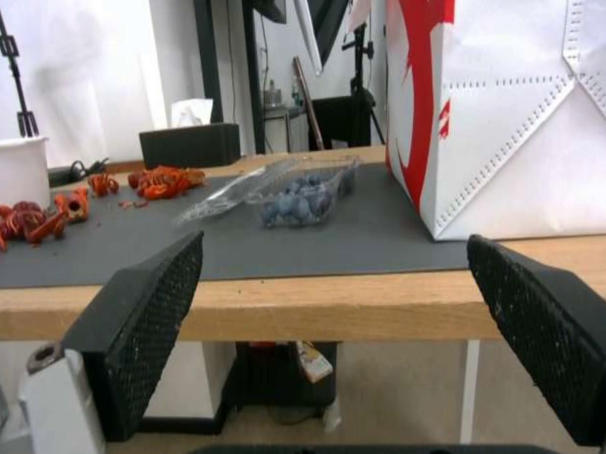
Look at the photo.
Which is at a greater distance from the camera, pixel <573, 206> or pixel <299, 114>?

pixel <299, 114>

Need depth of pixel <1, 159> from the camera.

44.5 cm

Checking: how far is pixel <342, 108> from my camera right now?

260.2 cm

